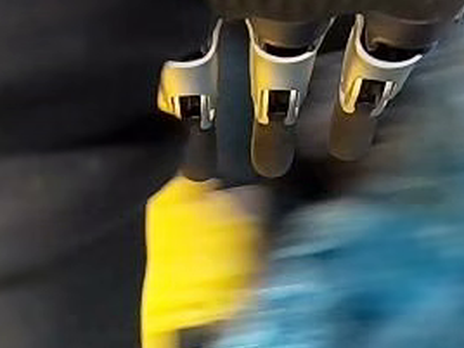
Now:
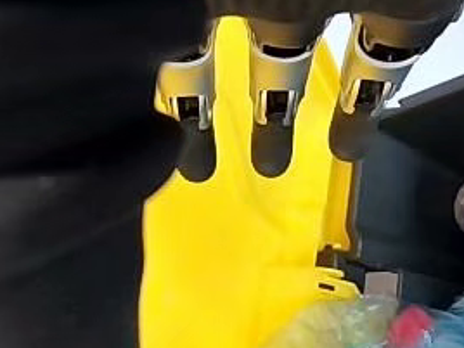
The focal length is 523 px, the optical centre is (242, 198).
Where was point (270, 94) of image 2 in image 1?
on the gripper
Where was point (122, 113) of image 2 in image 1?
on the gripper
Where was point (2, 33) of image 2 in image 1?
on the gripper
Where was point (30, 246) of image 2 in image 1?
on the gripper
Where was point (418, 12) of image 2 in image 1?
on the gripper
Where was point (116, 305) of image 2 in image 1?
on the gripper
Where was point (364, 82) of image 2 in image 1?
on the gripper
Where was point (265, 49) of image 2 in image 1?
on the gripper
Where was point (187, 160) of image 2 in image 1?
on the gripper
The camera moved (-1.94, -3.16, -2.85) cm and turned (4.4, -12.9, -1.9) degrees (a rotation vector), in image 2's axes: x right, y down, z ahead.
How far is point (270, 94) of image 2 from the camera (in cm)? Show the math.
Match in image 1: it moves with the camera, so can't triangulate
Depth by eye ~ 15.4 cm
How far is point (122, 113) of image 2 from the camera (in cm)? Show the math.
Match in image 1: it moves with the camera, so can't triangulate
Depth by eye ~ 5.7 cm
